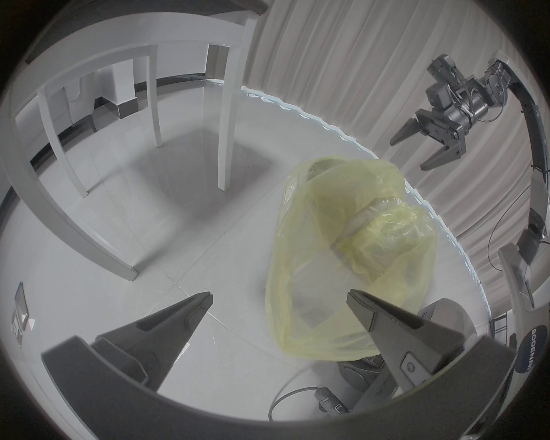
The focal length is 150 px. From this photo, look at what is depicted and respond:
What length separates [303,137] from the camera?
83.0 centimetres

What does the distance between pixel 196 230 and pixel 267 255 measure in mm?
185

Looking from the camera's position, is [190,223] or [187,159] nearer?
[190,223]

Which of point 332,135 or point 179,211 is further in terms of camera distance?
point 332,135

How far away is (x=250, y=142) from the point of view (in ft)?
2.039

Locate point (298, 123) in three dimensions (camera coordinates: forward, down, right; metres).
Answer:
(0.980, -0.733, 0.175)

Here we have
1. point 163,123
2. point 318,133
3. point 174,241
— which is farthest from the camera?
point 318,133

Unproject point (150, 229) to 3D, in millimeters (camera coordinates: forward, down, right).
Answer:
(297, 21, -307)

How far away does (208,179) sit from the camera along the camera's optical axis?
17.06 inches

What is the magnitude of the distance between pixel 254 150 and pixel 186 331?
0.642m

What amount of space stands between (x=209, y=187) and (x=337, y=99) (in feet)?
4.231

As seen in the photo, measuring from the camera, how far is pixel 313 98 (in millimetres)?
1049

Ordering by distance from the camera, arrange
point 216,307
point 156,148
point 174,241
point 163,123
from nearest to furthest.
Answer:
point 216,307, point 174,241, point 156,148, point 163,123

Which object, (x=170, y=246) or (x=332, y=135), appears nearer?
(x=170, y=246)

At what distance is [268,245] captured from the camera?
0.372m

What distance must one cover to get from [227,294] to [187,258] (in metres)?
0.118

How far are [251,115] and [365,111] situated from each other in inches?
35.49

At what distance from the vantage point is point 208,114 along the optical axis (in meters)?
0.706

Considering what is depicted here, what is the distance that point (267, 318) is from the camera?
0.277 m

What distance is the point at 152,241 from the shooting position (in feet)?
0.937

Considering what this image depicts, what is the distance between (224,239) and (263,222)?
0.116 meters

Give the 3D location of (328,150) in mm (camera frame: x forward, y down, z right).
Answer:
(826, -428, 325)

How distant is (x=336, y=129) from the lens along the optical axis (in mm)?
1154
